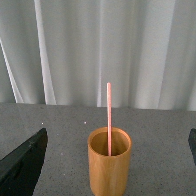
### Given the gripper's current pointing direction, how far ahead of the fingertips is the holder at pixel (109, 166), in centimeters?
12

